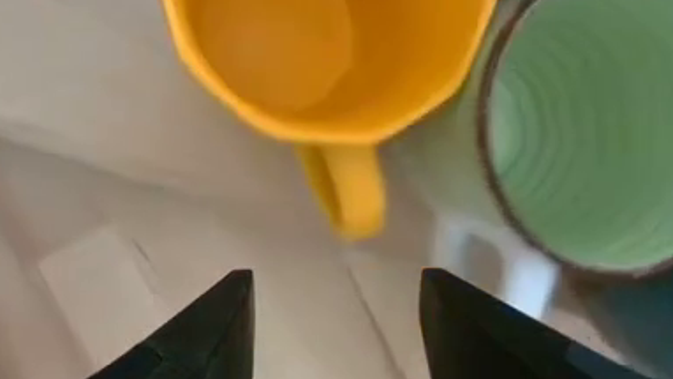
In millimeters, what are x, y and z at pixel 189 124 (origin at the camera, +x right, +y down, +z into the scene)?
(-62, -27, 236)

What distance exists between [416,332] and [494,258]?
0.446 feet

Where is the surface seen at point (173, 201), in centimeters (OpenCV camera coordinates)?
(-8.1, 0.6, 27.7)

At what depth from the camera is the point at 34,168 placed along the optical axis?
25.8 cm

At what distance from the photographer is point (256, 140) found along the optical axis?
0.246 meters

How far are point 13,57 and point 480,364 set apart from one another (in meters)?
0.211

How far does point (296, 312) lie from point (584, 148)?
0.164 m

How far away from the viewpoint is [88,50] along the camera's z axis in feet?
0.727

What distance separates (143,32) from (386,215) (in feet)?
0.441

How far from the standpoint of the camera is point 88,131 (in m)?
0.224

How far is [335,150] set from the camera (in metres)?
0.151

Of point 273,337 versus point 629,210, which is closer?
point 629,210

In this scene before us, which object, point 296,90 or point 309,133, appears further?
point 296,90

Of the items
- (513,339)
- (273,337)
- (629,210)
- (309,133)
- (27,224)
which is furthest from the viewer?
(273,337)

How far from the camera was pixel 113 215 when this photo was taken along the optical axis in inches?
10.62

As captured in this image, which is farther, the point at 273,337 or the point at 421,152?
the point at 273,337

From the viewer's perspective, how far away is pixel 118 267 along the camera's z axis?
27.2cm

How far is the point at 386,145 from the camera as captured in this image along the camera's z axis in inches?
10.42

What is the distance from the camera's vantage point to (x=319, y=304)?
11.87 inches

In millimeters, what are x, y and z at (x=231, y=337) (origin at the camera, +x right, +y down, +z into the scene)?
(-15, 21, 80)

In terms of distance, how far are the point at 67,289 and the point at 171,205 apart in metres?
0.064

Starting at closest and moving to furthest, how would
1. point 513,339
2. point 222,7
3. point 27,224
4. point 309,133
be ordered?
point 513,339 < point 309,133 < point 222,7 < point 27,224

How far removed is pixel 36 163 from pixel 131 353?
224 millimetres
